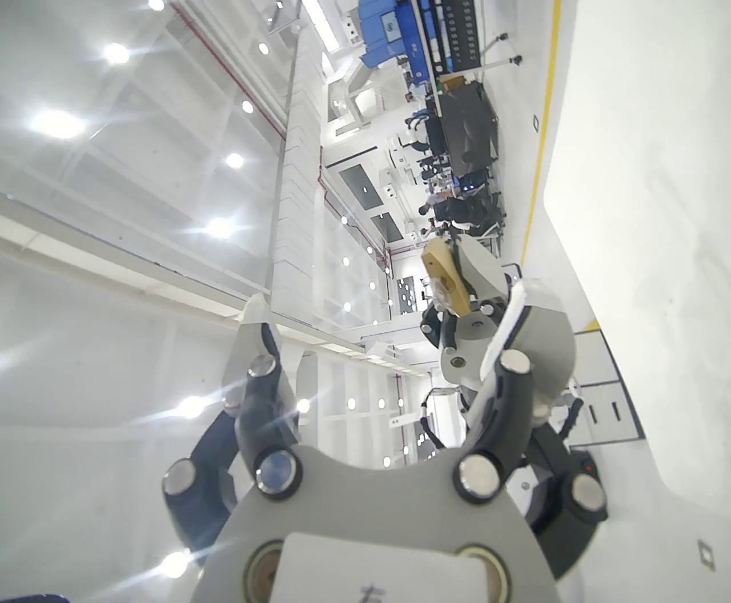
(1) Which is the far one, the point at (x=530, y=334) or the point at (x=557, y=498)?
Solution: point at (x=530, y=334)
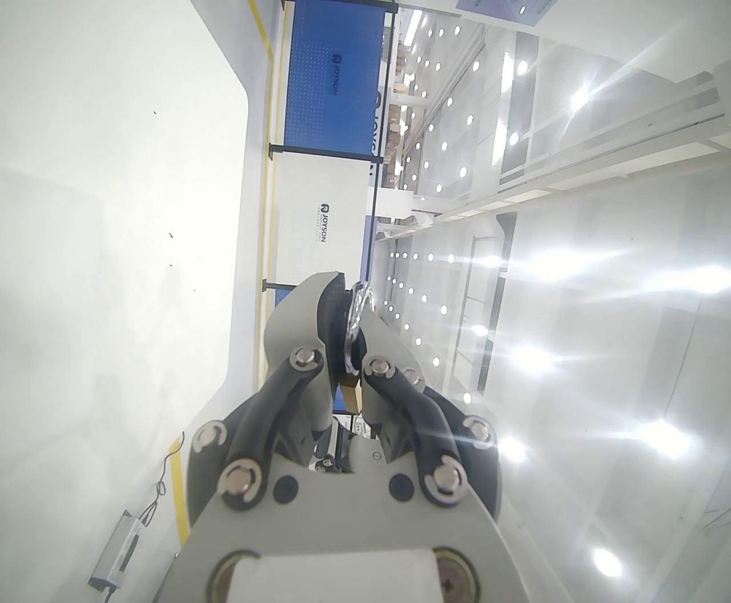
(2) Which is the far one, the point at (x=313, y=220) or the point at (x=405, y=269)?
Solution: point at (x=405, y=269)
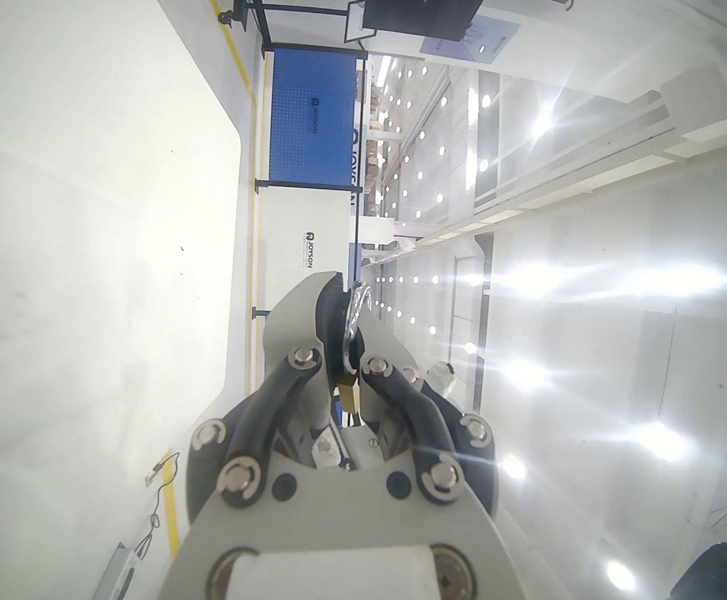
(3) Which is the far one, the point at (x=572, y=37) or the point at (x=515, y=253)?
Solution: point at (x=515, y=253)
